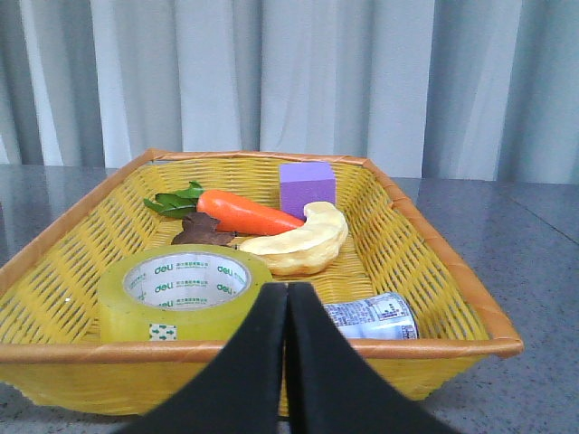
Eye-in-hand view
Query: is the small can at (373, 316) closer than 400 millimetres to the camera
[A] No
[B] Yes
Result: [B] Yes
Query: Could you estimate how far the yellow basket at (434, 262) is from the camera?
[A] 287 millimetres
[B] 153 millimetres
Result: [A] 287 millimetres
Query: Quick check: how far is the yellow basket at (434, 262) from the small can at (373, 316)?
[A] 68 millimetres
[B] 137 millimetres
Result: [A] 68 millimetres
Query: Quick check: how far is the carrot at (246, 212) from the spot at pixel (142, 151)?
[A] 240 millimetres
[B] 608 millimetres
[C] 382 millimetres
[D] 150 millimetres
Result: [C] 382 millimetres
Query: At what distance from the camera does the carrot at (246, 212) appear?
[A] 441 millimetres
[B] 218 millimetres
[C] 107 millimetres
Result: [A] 441 millimetres
